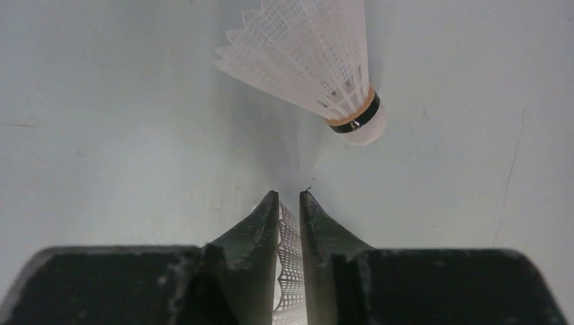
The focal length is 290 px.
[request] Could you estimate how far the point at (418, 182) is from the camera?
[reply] Its depth is about 17.5 centimeters.
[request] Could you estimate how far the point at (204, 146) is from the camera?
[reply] Its depth is about 14.7 centimeters.
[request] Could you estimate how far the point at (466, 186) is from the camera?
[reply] Its depth is about 18.2 centimeters.
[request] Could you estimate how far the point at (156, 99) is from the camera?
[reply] Its depth is about 13.7 centimeters.
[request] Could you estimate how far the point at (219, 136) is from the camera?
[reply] Its depth is about 14.7 centimeters.
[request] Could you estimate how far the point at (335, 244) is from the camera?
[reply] Its depth is about 8.1 centimeters.
